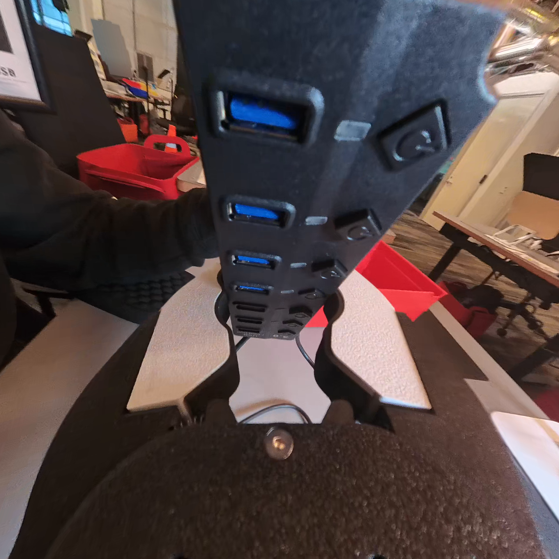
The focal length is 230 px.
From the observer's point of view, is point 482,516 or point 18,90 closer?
point 482,516

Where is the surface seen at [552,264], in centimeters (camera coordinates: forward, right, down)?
(150.3, 174.7, -9.6)

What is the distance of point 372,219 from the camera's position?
6.1 cm

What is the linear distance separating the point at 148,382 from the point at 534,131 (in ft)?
19.103

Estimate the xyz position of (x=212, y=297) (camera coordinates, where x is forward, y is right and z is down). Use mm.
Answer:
(98, -28, 8)

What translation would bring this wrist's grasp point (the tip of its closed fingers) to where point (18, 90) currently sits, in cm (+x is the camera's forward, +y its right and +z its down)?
(32.5, -52.1, -37.0)

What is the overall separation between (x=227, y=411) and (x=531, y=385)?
7.843ft

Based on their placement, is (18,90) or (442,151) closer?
(442,151)

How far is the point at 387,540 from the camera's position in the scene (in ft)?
0.125

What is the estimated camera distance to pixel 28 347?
0.258 m

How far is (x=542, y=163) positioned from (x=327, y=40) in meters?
2.173

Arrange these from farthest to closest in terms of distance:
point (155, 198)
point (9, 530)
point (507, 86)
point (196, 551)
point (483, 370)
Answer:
point (507, 86)
point (155, 198)
point (483, 370)
point (9, 530)
point (196, 551)

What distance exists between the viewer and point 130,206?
1.008ft

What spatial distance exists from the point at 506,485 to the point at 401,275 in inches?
20.68

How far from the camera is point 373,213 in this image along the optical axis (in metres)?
0.061

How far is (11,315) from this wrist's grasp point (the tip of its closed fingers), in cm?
32.0

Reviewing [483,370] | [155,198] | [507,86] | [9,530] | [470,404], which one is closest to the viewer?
[470,404]

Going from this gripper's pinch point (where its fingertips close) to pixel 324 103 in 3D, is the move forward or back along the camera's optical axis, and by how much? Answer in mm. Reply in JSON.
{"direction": "back", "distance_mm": 103}

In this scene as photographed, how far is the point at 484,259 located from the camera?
1643mm

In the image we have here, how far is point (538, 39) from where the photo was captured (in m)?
2.713

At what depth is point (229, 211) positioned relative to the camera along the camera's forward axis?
62 mm

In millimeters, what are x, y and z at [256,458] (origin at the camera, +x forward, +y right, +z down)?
(47, -5, 36)

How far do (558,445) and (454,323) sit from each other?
254 millimetres

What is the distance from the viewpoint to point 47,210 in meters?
0.269

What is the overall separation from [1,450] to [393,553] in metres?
0.303

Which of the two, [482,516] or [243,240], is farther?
[243,240]

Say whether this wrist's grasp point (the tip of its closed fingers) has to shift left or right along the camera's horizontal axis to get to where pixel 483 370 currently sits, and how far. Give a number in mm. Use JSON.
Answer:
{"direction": "right", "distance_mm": 389}
